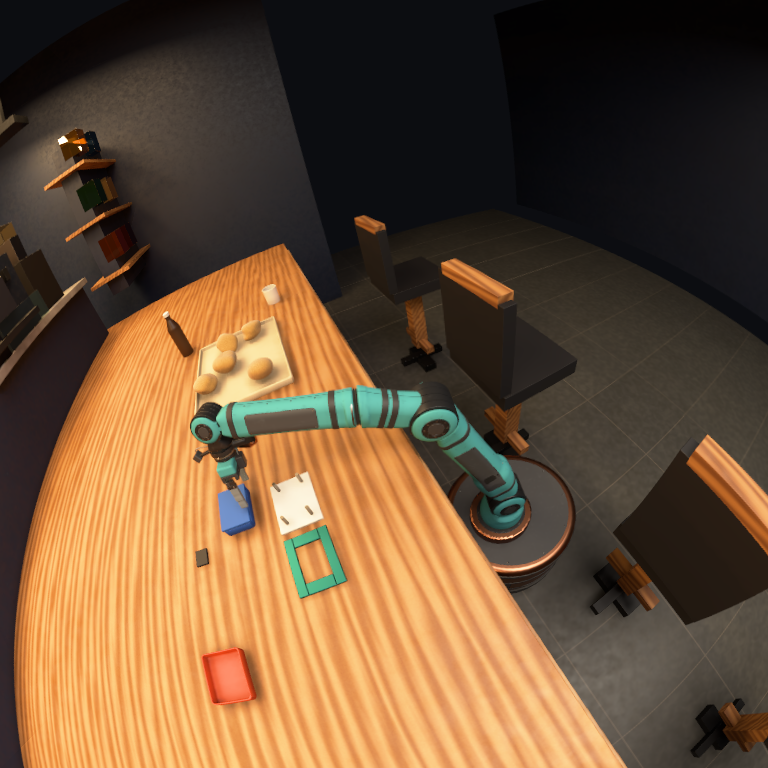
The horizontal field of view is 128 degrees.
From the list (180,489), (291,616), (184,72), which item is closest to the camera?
(291,616)

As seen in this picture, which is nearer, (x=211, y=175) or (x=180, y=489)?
(x=180, y=489)

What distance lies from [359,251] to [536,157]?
12.151 feet

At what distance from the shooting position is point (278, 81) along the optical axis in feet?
7.502

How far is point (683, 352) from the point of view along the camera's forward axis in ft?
7.443

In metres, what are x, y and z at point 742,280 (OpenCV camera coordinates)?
(4.401, -1.270, 2.410)

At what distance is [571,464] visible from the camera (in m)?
1.856

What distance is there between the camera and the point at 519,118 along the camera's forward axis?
179.86 inches

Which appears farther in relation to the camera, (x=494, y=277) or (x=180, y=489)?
(x=494, y=277)

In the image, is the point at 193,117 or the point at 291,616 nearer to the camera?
the point at 291,616

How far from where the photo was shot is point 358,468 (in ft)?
2.981

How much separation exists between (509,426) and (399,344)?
1514 mm

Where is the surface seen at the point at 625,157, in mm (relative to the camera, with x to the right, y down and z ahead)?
(3405, -3194, 3241)

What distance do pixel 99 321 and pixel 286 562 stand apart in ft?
9.105

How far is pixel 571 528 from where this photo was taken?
3.905 ft

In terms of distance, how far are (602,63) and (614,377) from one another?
4.538 metres

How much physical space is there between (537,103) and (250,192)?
4.958 metres

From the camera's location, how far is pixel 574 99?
3361 millimetres

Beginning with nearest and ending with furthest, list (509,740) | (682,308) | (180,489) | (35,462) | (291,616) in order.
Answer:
1. (509,740)
2. (291,616)
3. (180,489)
4. (35,462)
5. (682,308)

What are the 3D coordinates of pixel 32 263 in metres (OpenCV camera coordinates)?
(-2.367, -0.811, 1.331)

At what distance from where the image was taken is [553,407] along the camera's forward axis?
220.7 cm

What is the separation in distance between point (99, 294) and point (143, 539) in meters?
3.320

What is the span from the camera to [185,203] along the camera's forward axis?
2667 mm
